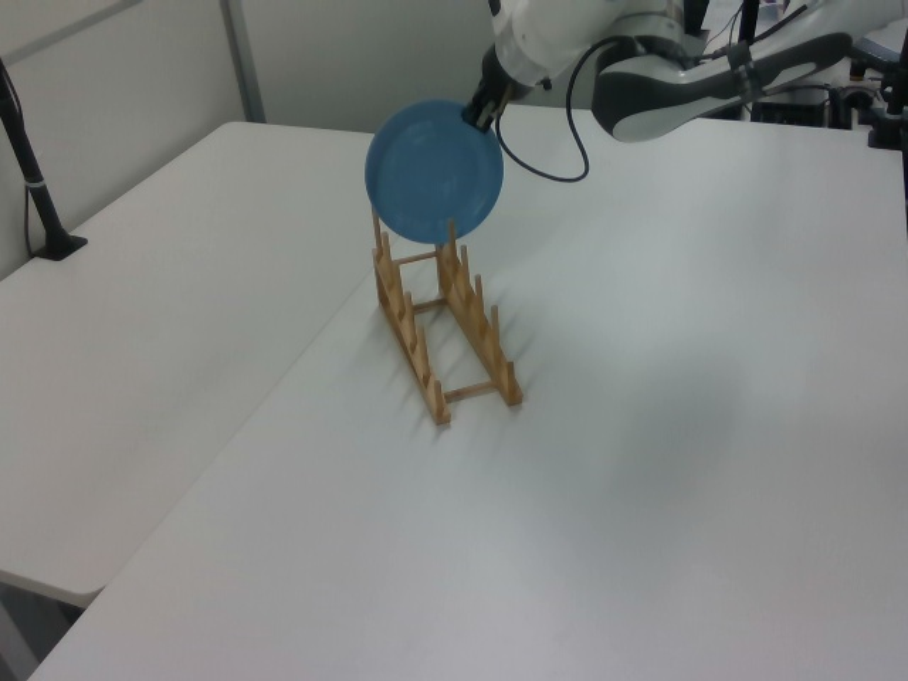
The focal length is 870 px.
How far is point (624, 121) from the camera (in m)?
0.92
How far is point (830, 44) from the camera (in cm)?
83.6
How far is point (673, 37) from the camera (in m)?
0.92
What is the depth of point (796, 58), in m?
0.85
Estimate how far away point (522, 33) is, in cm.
95.1
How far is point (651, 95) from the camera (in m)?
0.90
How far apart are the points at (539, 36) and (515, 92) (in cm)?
12.0
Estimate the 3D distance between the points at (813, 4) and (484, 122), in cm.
40.5
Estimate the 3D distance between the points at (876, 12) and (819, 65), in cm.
6.7
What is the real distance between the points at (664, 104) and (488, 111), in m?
0.26
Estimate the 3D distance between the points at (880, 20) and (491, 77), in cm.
42.1
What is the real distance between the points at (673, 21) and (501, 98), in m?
0.23
